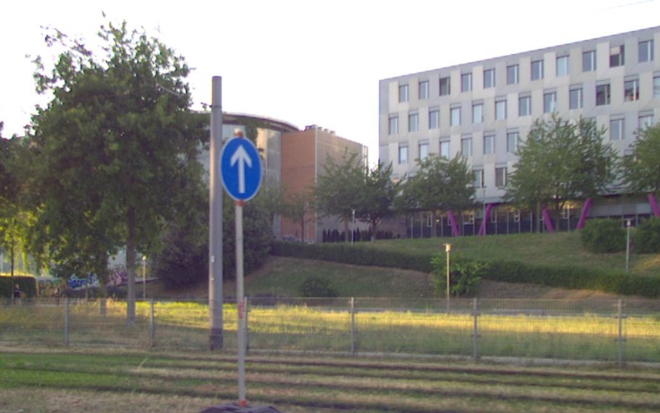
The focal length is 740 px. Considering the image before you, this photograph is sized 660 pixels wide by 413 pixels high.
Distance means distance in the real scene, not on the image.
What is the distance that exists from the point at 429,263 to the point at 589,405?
169ft

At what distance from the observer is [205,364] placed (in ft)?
47.2

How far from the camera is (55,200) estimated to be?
83.9ft

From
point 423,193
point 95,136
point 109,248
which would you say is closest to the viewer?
point 95,136

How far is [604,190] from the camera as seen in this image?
7154cm

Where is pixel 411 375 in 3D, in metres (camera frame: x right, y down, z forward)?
(1.34, 2.72, 12.25)

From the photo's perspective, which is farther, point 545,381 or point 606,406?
point 545,381

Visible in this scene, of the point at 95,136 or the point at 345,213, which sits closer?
the point at 95,136

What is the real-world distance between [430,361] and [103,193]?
12.9m

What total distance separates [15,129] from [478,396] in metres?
26.8

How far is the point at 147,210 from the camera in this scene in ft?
86.5

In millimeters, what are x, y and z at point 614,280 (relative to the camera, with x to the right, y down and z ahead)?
(18217, 4769, 49210)

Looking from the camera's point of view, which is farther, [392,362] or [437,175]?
[437,175]

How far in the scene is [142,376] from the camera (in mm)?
12034

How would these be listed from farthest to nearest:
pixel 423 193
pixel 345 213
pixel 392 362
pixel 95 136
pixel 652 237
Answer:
pixel 345 213
pixel 423 193
pixel 652 237
pixel 95 136
pixel 392 362

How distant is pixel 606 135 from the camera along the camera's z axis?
80.3 meters

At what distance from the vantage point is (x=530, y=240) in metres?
63.4

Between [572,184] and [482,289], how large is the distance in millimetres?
20874

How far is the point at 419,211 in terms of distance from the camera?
7578 centimetres

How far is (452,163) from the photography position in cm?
7413

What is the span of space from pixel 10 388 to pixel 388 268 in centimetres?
5360

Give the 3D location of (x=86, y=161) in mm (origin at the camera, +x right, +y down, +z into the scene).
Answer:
(-7331, -1326, 22015)

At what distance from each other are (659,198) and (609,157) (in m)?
5.46
